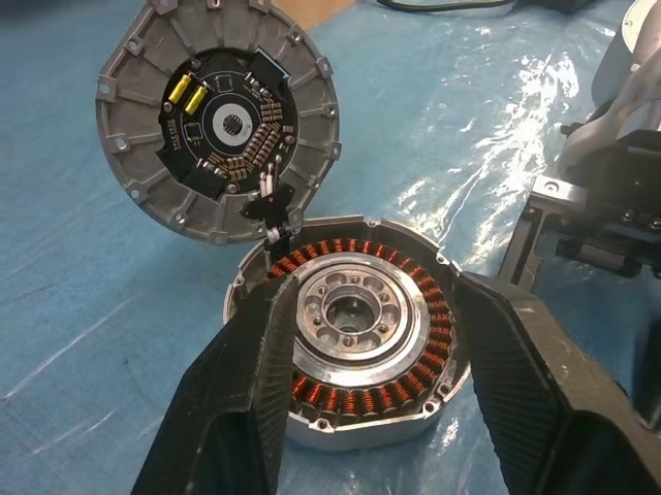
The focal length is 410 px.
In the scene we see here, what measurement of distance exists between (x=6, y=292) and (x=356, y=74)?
0.295 m

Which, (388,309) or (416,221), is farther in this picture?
(416,221)

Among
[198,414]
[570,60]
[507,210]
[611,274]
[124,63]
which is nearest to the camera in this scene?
[198,414]

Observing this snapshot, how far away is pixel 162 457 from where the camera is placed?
5.7 centimetres

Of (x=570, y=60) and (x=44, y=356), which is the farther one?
(x=570, y=60)

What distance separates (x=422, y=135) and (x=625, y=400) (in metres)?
0.256

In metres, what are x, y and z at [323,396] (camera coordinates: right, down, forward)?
(-0.003, 0.047, 0.135)

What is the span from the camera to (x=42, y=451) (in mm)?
142

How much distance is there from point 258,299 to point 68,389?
0.120 meters

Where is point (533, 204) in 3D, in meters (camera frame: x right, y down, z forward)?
(0.088, -0.022, 0.176)

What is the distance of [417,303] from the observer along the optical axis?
0.157 metres

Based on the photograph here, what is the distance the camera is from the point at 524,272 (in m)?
0.182

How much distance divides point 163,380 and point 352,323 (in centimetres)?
7.9

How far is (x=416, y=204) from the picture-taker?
0.796 ft

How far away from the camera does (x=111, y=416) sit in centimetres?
15.1

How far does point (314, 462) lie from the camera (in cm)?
14.7

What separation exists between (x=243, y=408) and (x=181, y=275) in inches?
5.80

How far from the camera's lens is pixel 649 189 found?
0.138m

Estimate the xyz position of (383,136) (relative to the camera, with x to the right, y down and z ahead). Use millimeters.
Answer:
(37, -84, 288)

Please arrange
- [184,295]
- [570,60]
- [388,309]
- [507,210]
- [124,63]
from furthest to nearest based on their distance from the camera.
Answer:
1. [570,60]
2. [507,210]
3. [184,295]
4. [388,309]
5. [124,63]

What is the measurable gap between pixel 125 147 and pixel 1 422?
0.367ft

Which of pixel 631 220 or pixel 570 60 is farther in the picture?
pixel 570 60

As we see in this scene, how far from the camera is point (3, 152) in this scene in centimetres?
25.3
